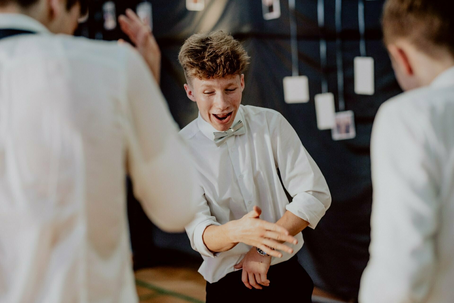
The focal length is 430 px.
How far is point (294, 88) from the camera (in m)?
3.498
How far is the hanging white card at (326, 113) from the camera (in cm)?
344.3
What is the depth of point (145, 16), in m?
4.375
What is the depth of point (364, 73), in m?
3.320
